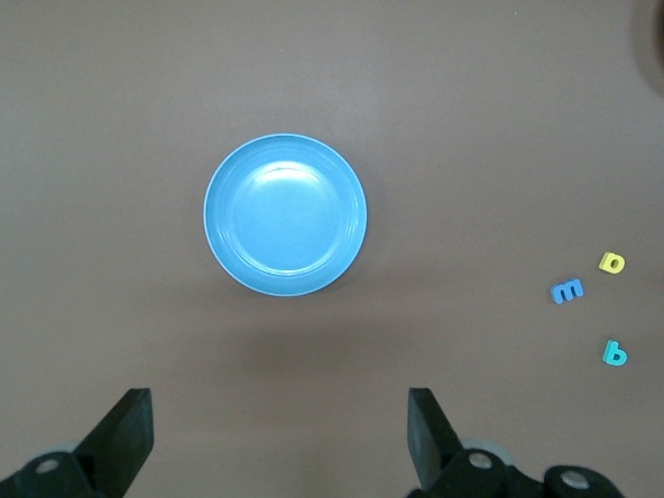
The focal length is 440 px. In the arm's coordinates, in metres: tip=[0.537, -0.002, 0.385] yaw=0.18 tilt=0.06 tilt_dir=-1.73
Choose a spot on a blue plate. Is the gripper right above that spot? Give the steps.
Blue plate: at (284, 209)
Where the gripper would land: (306, 239)
Offset right in the image ≈ -0.028 m
Offset up in the image ≈ 0.038 m
Image right, in the arm's axes = (cos(yaw), sin(yaw)) = (cos(0.18), sin(0.18)) = (0.984, 0.179)
Image up, in the arm's axes = (-sin(yaw), cos(yaw)) = (-0.179, 0.984)
Move = offset right × image right + offset up × image up = -0.028 × (0.984, 0.179) + 0.038 × (-0.179, 0.984) = (-0.034, 0.032) m
Target = tip + move = (0.537, -0.002) + (-0.034, 0.032) = (0.503, 0.030) m
Length of the move = √((-0.034)² + 0.032²) = 0.047 m
Lined up (within 0.02 m)? 0.047 ≥ 0.02, so no
